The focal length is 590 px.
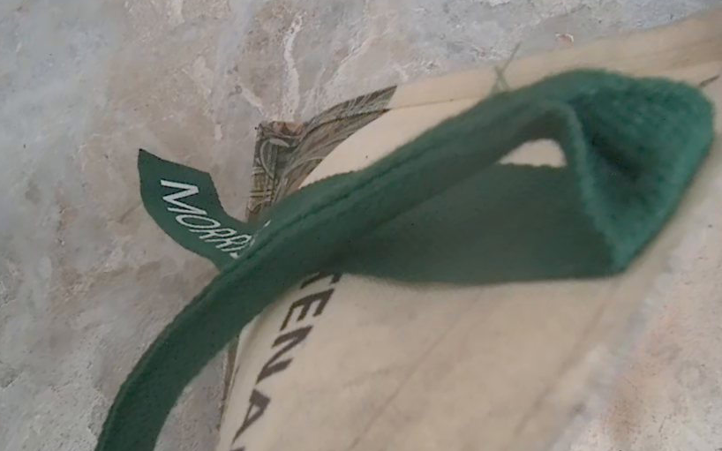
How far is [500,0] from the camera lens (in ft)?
1.36

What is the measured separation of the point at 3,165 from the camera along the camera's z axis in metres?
0.37

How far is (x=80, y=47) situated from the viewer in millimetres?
393

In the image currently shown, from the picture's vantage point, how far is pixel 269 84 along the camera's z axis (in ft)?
1.28

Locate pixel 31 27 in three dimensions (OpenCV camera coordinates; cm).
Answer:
(-22.3, -12.3, 39.7)

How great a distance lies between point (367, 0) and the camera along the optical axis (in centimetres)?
41.1

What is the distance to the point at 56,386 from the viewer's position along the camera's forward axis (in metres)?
0.33

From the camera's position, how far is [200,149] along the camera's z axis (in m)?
0.37

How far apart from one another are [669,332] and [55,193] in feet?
1.23

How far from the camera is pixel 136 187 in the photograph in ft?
1.19

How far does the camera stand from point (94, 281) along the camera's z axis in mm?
344

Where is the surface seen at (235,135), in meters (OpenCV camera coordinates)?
(-0.081, -0.052, 0.377)

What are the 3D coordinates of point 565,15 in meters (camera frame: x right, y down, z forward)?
(0.134, -0.129, 0.413)
